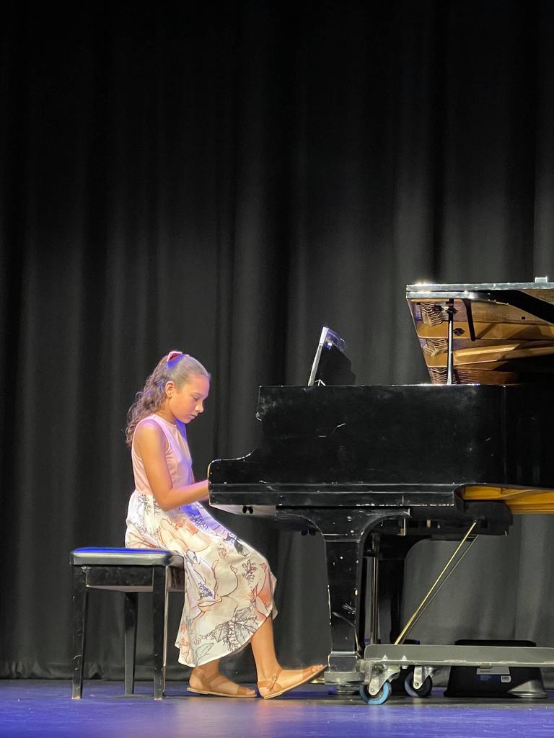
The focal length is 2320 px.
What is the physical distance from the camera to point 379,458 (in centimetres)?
675

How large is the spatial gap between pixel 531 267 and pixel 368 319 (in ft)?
2.63

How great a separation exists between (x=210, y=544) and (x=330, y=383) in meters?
0.76

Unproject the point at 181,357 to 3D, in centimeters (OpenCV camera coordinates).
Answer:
(-35, -4, 859)

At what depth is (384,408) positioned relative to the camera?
268 inches

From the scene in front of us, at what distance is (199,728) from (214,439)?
196 inches

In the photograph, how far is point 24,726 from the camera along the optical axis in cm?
592

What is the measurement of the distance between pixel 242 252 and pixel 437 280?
3.17 feet

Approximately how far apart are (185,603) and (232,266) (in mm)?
3142

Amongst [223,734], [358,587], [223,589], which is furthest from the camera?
[223,589]

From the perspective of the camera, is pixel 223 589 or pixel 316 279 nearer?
pixel 223 589

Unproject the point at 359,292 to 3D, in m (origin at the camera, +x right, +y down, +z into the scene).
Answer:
(0.37, -0.34, 10.43)

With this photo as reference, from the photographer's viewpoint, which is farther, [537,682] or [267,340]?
[267,340]

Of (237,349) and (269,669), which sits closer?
(269,669)

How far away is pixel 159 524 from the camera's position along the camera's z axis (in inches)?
324

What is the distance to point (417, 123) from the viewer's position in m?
10.3

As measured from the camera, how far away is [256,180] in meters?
10.7

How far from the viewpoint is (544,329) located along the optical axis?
23.7 feet

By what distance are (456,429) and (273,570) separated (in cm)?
363

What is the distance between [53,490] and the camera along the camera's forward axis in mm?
10828

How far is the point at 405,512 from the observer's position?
6637 millimetres

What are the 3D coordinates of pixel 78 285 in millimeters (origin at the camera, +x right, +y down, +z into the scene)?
(-943, -397, 11070)

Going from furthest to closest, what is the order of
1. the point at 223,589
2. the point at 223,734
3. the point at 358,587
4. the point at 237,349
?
the point at 237,349
the point at 223,589
the point at 358,587
the point at 223,734
